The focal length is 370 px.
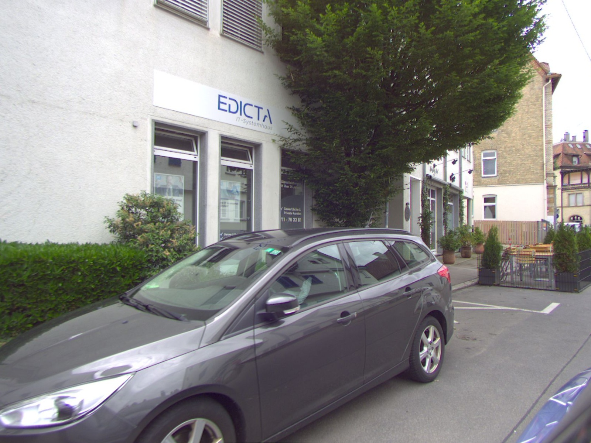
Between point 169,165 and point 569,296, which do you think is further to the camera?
point 169,165

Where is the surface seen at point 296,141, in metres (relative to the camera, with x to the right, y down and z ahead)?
(0.01, -1.81, 8.58)

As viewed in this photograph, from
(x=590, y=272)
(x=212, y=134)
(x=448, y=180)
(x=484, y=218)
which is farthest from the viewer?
(x=484, y=218)

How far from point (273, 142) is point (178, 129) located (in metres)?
2.22

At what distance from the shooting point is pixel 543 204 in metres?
27.9

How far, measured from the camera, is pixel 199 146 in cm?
695

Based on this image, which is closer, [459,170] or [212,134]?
[212,134]

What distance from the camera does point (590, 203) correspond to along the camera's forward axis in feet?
200

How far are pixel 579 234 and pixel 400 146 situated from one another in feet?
20.9

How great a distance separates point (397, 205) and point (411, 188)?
87cm

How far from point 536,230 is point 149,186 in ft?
86.1

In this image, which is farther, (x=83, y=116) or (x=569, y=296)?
(x=569, y=296)

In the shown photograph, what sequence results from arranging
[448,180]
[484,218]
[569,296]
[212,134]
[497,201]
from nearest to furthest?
[212,134], [569,296], [448,180], [484,218], [497,201]

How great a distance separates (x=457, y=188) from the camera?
1799 centimetres

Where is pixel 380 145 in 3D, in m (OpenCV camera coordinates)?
(1.78, -1.56, 7.94)

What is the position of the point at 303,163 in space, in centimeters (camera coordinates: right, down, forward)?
(17, -124, 823)

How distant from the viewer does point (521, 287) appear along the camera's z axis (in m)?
9.07

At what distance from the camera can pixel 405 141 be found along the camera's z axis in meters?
7.50

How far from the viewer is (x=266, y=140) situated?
7885 millimetres

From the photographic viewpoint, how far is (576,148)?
66499mm

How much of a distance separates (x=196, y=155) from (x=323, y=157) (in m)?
3.09

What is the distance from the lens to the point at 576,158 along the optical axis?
212 ft

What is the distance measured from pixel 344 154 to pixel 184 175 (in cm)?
349
